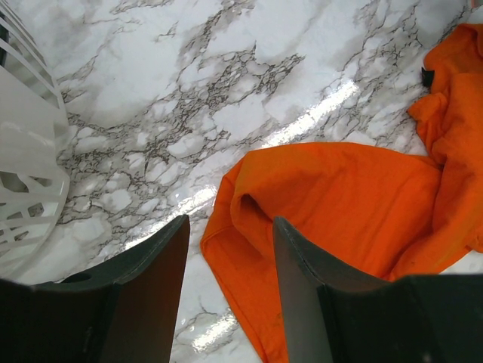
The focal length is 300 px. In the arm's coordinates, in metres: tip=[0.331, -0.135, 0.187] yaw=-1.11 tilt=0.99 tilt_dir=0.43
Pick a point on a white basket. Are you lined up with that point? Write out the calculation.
White basket: at (34, 184)
Spot straight below the gripper: (230, 220)
Error right in the image ~ -0.162 m
Error up in the image ~ 0.030 m
Image right, in the arm's axes = (cos(yaw), sin(yaw)) = (cos(-1.11), sin(-1.11)) = (0.445, -0.896)
Image up, in the arm's axes = (-sin(yaw), cos(yaw)) = (0.896, 0.445)
Move = error right * image right + error up * image up = -0.162 * (0.445, -0.896) + 0.030 * (0.896, 0.445) = (-0.045, 0.159) m
Goal = tip + move = (0.331, -0.135) + (-0.045, 0.159) = (0.286, 0.024) m
Length of the move = sqrt((-0.045)**2 + 0.159**2) = 0.165 m
Lined up (within 0.02 m)? 0.165 >= 0.02, so no
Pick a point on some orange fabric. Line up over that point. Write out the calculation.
Orange fabric: at (396, 215)
Spot straight below the gripper: (230, 220)
Error right in the image ~ 0.181 m
Error up in the image ~ 0.005 m
Image right, in the arm's axes = (cos(yaw), sin(yaw)) = (cos(-1.11), sin(-1.11)) = (0.445, -0.896)
Image up, in the arm's axes = (-sin(yaw), cos(yaw)) = (0.896, 0.445)
Move = error right * image right + error up * image up = 0.181 * (0.445, -0.896) + 0.005 * (0.896, 0.445) = (0.085, -0.160) m
Goal = tip + move = (0.331, -0.135) + (0.085, -0.160) = (0.416, -0.295) m
Length of the move = sqrt(0.085**2 + (-0.160)**2) = 0.181 m
Lined up to begin with (within 0.02 m)? 0.181 >= 0.02, so no
